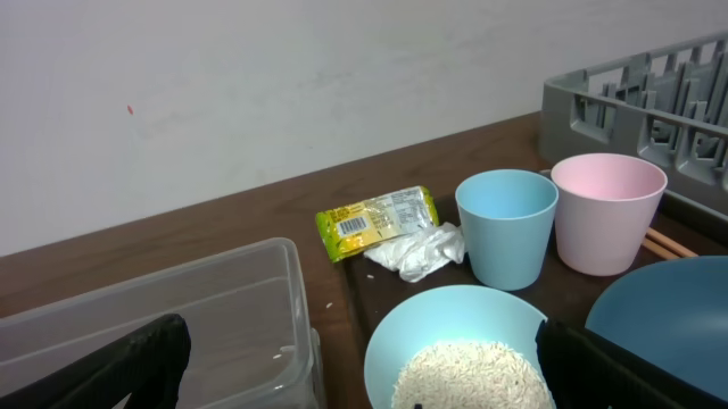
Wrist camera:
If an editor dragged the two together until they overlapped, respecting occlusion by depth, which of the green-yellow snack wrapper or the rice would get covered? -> the green-yellow snack wrapper
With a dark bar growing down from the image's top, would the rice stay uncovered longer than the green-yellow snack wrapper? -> yes
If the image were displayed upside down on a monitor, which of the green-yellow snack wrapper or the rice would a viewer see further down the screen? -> the green-yellow snack wrapper
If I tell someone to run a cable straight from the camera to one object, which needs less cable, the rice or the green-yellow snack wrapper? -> the rice
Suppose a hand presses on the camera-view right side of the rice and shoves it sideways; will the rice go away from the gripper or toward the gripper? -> toward the gripper
